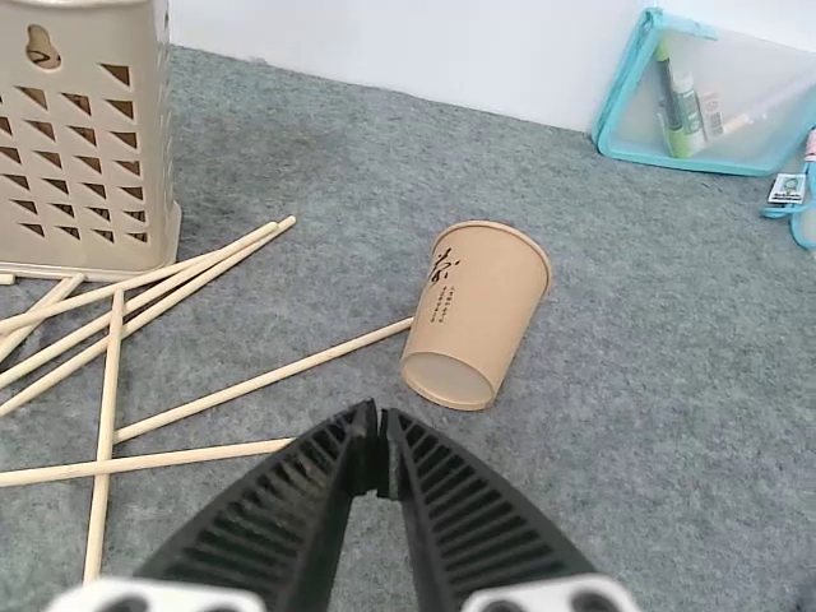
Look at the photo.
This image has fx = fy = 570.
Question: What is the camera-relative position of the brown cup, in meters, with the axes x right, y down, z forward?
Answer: (0.037, -0.015, 0.313)

